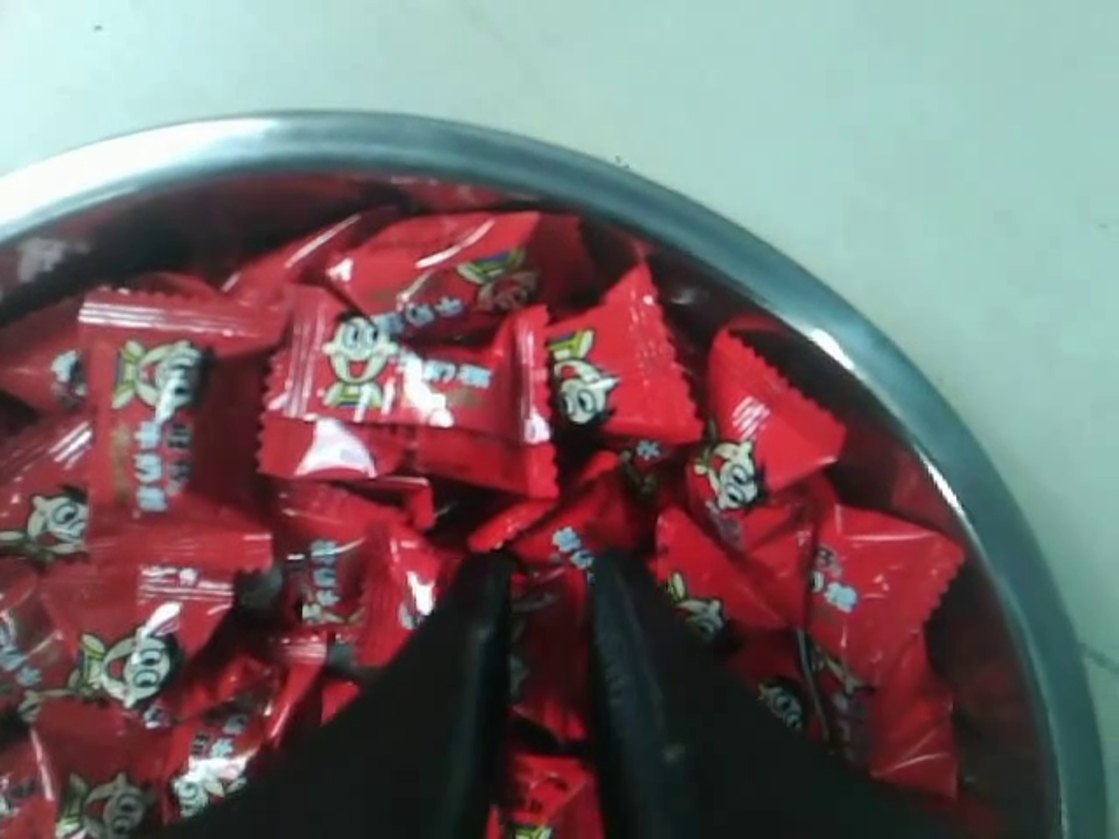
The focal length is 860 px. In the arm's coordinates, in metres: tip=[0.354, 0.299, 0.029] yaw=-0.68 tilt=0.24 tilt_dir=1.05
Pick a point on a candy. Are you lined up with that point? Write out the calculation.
Candy: pixel (619, 383)
Spot straight below the gripper: (557, 552)
Error right in the image: about 0.009 m
Error up in the image: about 0.030 m
Image right, in the arm's axes = (cos(yaw), sin(yaw)) = (cos(-0.68), sin(-0.68)) = (0.778, -0.629)
Image up, in the arm's axes = (-sin(yaw), cos(yaw)) = (0.629, 0.778)
Move = error right * image right + error up * image up = 0.009 * (0.778, -0.629) + 0.030 * (0.629, 0.778) = (0.026, 0.018) m
New position = tip + move = (0.354, 0.299) + (0.026, 0.018) = (0.380, 0.317) m
Length of the move = sqrt(0.026^2 + 0.018^2) = 0.032 m
Lined up (within 0.02 m)? 0.032 >= 0.02, so no
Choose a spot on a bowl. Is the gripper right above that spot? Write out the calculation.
Bowl: pixel (215, 191)
Spot straight below the gripper: (557, 552)
Error right in the image: about -0.052 m
Error up in the image: about 0.057 m
Image right, in the arm's axes = (cos(yaw), sin(yaw)) = (cos(-0.68), sin(-0.68)) = (0.778, -0.629)
Image up, in the arm's axes = (-sin(yaw), cos(yaw)) = (0.629, 0.778)
Move = error right * image right + error up * image up = -0.052 * (0.778, -0.629) + 0.057 * (0.629, 0.778) = (-0.005, 0.077) m
New position = tip + move = (0.354, 0.299) + (-0.005, 0.077) = (0.349, 0.376) m
Length of the move = sqrt((-0.005)^2 + 0.077^2) = 0.077 m
Lined up (within 0.02 m)? 0.077 >= 0.02, so no
